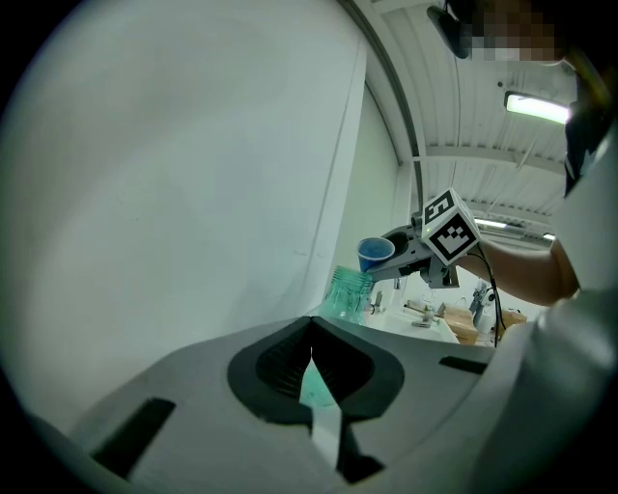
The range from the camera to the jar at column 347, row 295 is 20.4 centimeters.
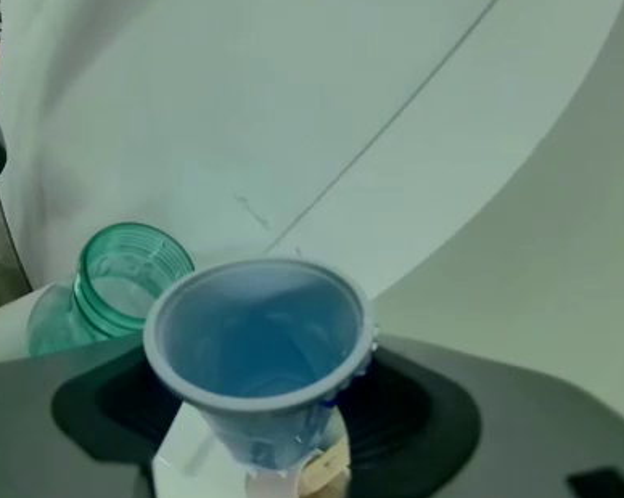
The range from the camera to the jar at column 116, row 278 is 10.4 centimeters.
